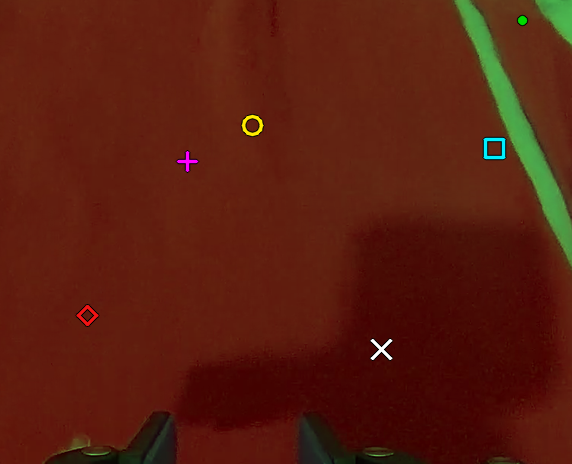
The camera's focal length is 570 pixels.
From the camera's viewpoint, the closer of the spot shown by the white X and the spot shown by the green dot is the spot shown by the white X.
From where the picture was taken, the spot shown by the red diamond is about 226 millimeters away.
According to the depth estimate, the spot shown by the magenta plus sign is 291 millimeters from the camera.
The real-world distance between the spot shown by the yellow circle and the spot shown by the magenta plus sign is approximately 46 millimeters.
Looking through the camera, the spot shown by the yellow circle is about 315 millimeters away.
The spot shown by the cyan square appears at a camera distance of 353 millimeters.
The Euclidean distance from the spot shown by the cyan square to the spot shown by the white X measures 177 millimeters.
